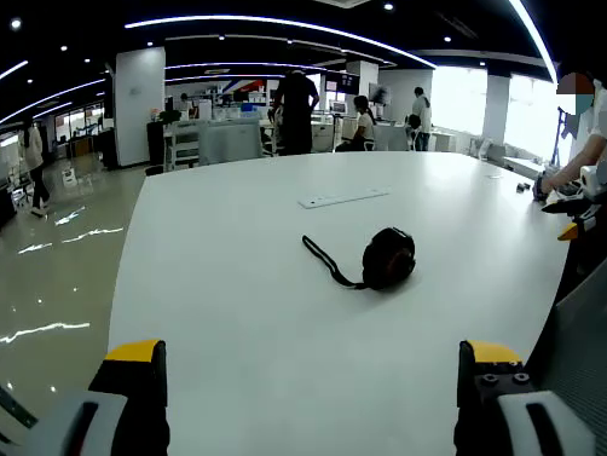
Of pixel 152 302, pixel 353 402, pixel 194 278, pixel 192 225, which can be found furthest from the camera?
pixel 192 225

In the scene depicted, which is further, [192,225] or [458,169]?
[458,169]

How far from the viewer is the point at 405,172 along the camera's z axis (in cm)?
106.2

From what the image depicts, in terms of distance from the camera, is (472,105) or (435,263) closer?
(435,263)

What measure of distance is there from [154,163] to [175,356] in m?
5.126

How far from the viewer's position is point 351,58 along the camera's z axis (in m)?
6.210

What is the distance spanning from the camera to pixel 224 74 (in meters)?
5.500

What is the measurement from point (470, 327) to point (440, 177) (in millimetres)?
931

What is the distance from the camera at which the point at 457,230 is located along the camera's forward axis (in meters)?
0.565

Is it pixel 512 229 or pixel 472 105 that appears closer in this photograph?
pixel 512 229

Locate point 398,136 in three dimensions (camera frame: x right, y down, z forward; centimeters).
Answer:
(72.1, -71.2, 178.4)

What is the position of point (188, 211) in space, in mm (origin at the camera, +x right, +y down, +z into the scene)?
(-304, -44, 622)

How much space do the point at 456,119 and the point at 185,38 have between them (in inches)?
249.62

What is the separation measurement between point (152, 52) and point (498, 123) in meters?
7.432

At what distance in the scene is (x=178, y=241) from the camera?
19.20 inches

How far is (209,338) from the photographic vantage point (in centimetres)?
28.5

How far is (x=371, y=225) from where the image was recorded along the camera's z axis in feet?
1.877

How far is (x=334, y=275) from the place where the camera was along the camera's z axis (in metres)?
0.400

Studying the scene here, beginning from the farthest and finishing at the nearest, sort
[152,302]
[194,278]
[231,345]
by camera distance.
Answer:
[194,278]
[152,302]
[231,345]

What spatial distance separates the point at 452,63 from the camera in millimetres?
4398

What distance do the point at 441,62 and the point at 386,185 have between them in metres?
6.274

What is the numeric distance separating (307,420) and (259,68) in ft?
23.291

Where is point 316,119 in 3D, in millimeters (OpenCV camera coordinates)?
(174, -1672, 3682)
